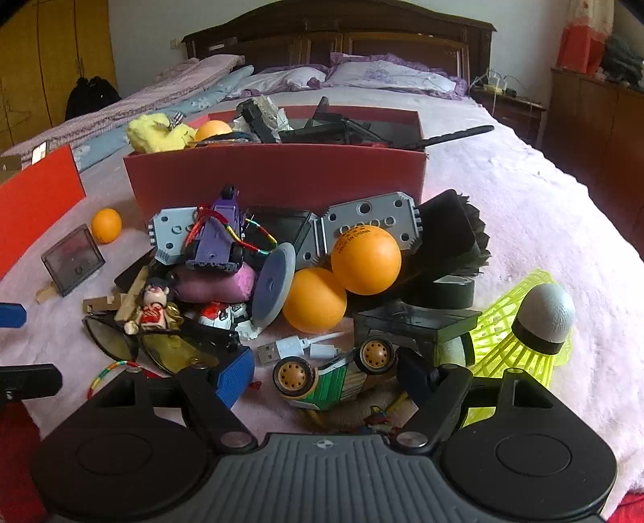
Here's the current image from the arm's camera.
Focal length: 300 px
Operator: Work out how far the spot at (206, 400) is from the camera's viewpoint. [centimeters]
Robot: Approximately 7.1 cm.
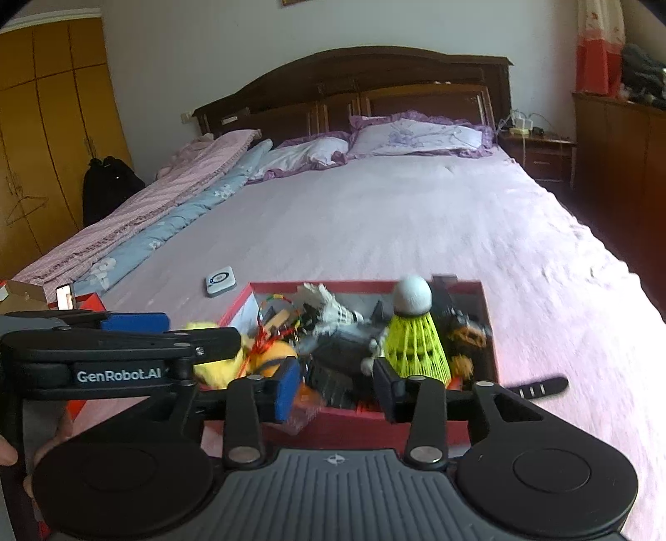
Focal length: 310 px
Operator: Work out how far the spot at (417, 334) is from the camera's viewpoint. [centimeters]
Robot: Approximately 20.3 cm.
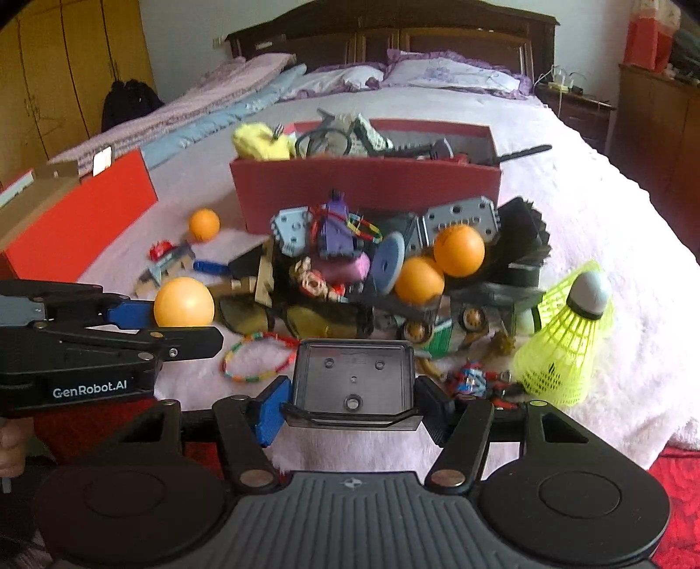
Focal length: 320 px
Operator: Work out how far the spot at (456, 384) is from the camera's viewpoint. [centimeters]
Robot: Approximately 19.6 cm.
